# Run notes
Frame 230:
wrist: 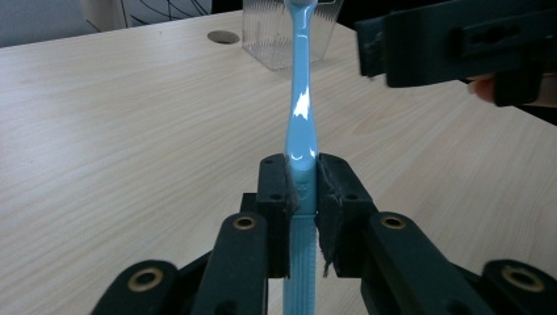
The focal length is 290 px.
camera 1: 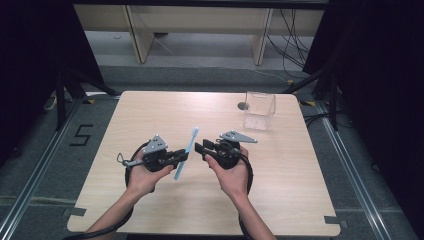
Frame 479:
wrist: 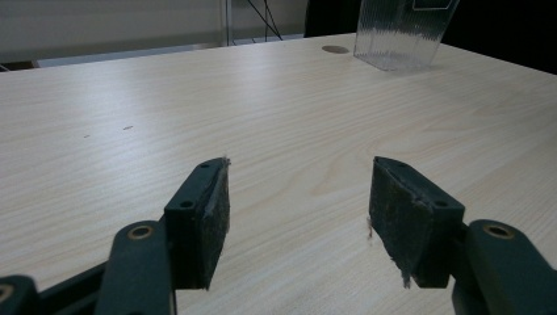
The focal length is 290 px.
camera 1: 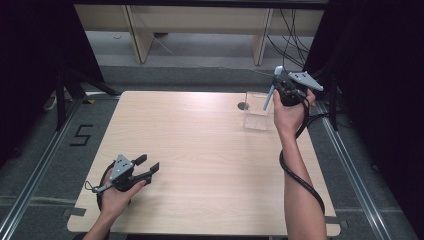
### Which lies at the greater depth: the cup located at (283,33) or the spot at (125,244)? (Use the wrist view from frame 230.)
The cup located at (283,33)

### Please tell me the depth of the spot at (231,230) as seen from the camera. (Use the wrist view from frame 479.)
17.2 cm

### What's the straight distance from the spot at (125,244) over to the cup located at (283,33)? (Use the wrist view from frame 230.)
28.2 cm

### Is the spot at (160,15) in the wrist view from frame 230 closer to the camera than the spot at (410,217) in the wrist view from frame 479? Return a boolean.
False

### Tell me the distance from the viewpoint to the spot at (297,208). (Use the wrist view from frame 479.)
19.0 cm

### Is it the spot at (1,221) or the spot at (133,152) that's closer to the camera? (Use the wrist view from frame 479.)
The spot at (1,221)

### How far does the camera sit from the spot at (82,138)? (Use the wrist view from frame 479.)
23.7 cm

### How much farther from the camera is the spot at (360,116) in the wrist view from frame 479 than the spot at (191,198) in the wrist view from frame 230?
8.1 cm

